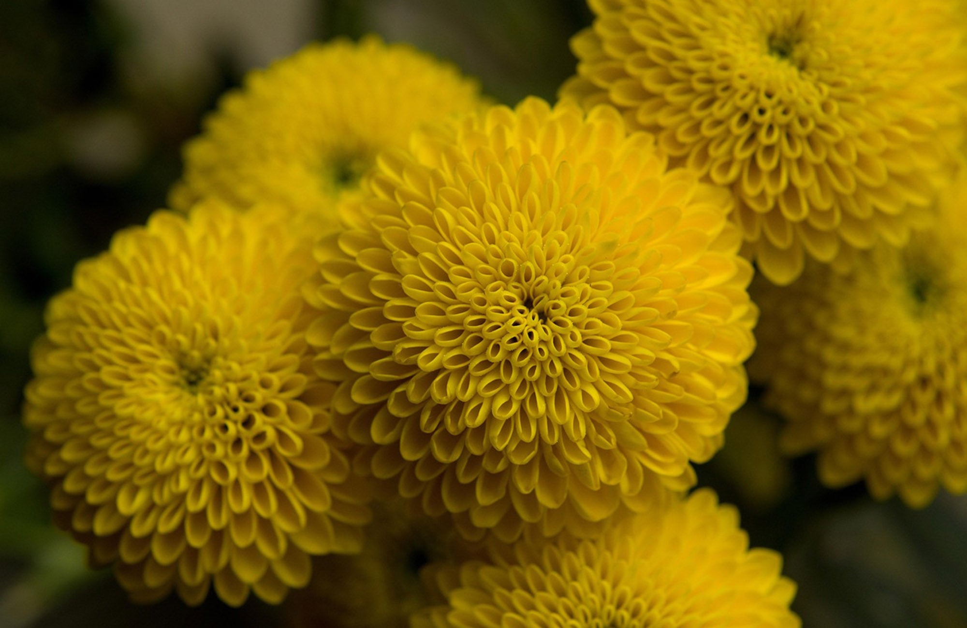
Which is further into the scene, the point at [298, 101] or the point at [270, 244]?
the point at [298, 101]
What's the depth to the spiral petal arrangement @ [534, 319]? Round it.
12 cm
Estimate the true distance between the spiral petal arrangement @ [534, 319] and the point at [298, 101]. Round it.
6 cm
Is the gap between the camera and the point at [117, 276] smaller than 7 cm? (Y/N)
N
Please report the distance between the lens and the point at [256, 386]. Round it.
13 cm
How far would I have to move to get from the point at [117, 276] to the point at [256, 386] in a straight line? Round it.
2 cm
